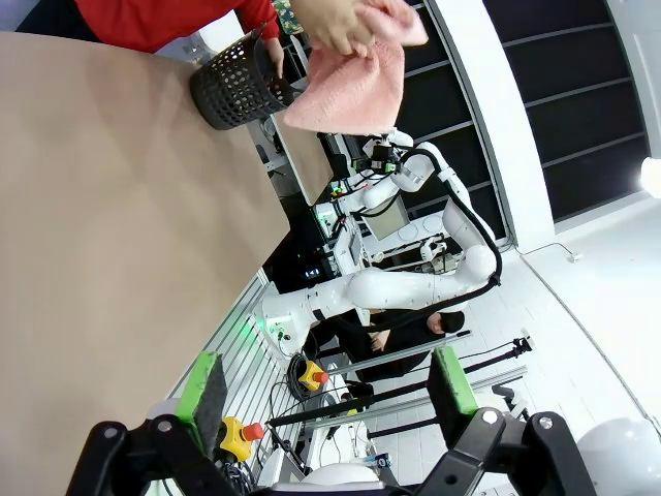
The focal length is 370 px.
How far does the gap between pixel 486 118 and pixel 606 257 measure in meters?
2.298

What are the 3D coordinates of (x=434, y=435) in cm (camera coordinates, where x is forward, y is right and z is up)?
(282.2, 88.5, -152.8)

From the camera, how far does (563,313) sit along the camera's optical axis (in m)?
3.370

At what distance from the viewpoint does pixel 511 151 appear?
4.307m

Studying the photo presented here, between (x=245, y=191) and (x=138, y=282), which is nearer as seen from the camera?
(x=138, y=282)

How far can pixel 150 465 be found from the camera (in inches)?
3.52

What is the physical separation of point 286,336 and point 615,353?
3038mm

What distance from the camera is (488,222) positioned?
5117 millimetres

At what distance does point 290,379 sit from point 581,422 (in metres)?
2.457

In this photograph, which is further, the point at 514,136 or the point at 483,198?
the point at 483,198

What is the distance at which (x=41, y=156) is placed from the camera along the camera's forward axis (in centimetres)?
37.7

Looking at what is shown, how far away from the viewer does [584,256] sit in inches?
156.52

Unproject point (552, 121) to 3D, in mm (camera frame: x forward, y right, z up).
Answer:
(4095, 2921, 1741)

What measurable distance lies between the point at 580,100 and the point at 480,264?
460.2cm

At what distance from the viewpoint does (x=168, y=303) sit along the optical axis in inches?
22.20

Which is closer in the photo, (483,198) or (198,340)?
(198,340)

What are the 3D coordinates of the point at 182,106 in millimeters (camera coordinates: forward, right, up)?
(787, -345, 346)

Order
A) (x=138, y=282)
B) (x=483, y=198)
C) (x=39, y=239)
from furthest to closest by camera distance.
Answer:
(x=483, y=198)
(x=138, y=282)
(x=39, y=239)

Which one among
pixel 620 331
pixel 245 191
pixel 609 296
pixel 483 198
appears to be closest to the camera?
pixel 245 191

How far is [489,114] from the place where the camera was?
13.667 ft

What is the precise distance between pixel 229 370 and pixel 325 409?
0.260m

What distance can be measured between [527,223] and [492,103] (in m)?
1.701

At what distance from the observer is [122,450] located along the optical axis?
0.276 ft
